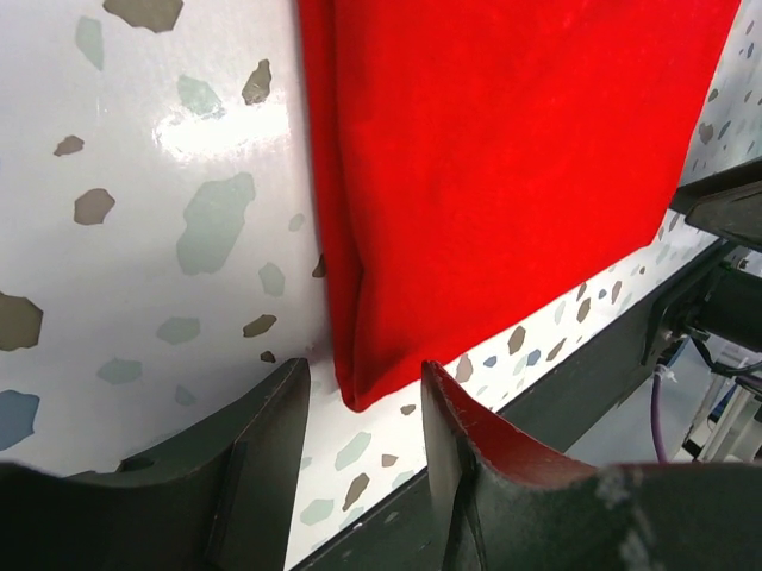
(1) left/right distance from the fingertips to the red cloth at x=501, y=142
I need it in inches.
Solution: 1.8 inches right.
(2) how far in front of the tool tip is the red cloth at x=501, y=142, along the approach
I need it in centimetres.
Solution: Around 5.3 centimetres.
